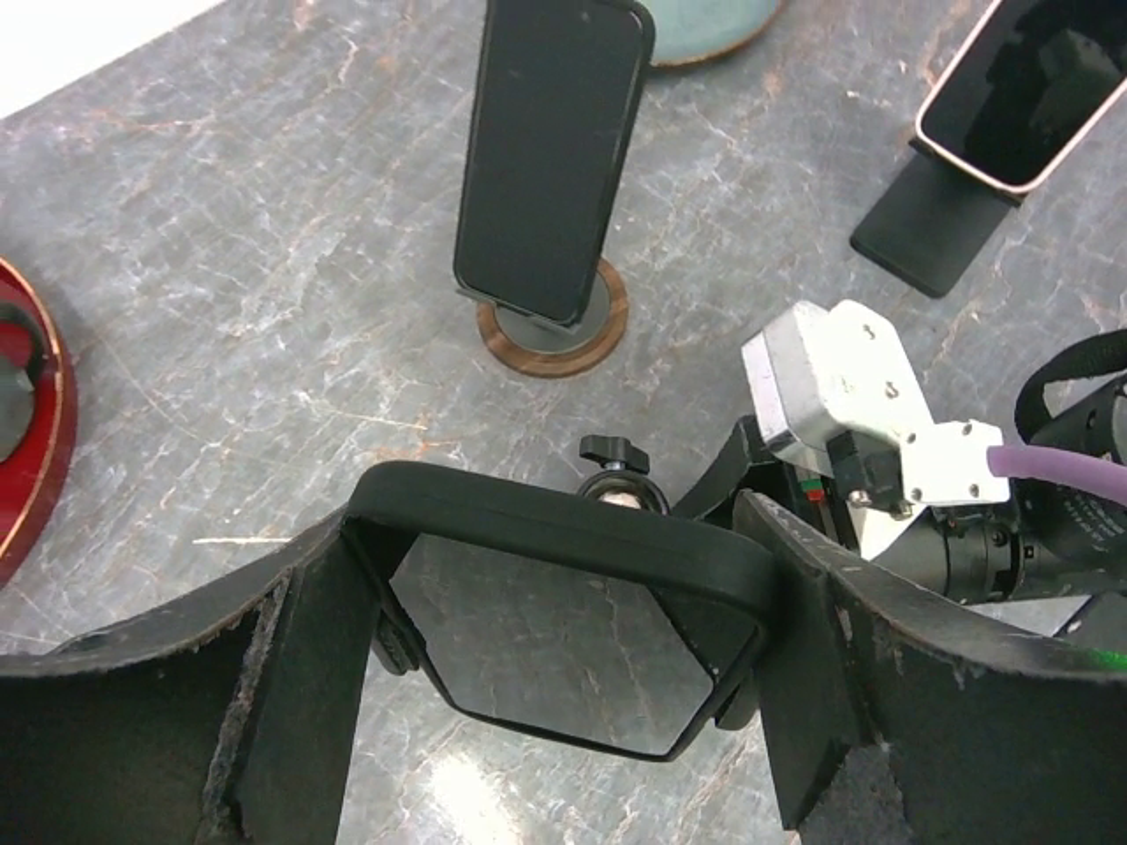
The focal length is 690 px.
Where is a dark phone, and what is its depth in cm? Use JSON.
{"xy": [560, 69], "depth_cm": 29.7}
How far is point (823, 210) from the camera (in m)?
0.453
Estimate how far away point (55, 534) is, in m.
0.389
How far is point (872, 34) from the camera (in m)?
0.506
